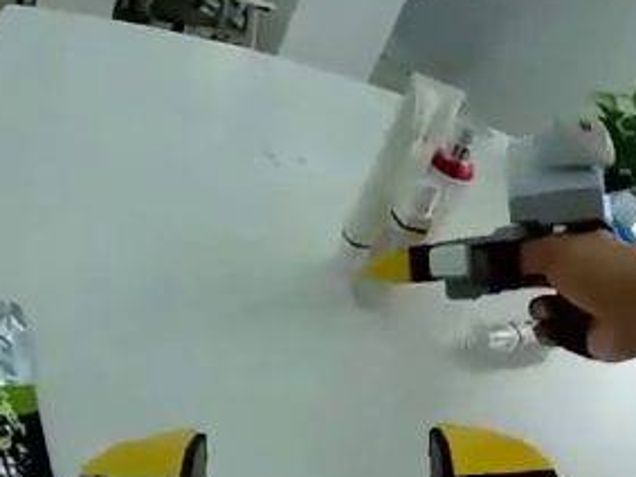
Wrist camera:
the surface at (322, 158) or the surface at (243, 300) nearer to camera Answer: Should be the surface at (243, 300).
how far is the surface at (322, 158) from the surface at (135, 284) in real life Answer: About 0.373 m, straight-line.
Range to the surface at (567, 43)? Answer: 2.377 m or so.
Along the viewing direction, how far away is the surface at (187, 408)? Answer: Depth: 0.244 m.
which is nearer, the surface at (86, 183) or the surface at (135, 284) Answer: Pretty sure it's the surface at (135, 284).
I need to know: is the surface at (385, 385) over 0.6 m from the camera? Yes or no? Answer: no
